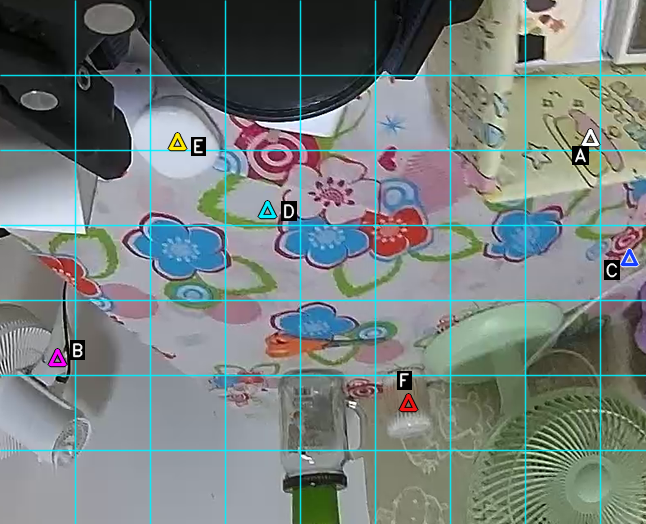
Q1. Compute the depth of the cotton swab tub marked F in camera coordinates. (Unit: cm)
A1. 59.1

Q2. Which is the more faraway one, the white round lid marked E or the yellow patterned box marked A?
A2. white round lid

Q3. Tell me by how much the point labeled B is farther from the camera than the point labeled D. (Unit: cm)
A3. 35.2

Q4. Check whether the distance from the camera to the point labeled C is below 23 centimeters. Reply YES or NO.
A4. NO.

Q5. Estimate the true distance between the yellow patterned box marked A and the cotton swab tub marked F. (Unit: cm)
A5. 43.4

